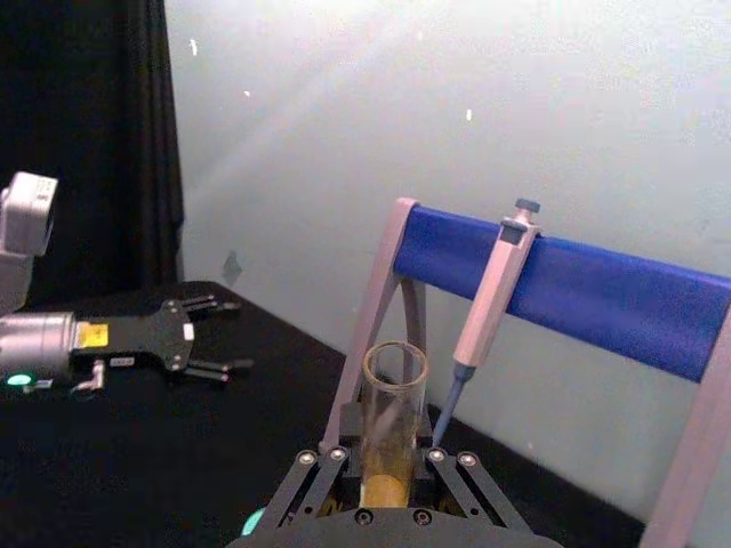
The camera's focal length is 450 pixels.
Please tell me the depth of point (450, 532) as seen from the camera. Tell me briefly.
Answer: Looking through the camera, point (450, 532) is about 9.6 cm away.
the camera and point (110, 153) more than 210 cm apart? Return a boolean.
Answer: false
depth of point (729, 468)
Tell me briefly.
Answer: Point (729, 468) lies at roughly 37.8 cm from the camera.
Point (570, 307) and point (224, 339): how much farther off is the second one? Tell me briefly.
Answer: Point (224, 339) is farther from the camera than point (570, 307) by 37.5 cm.
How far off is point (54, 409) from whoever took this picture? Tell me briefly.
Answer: The z-distance from the camera to point (54, 409) is 51.2 cm.
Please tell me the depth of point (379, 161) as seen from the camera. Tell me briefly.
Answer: Seen from the camera, point (379, 161) lies at a depth of 58.6 cm.
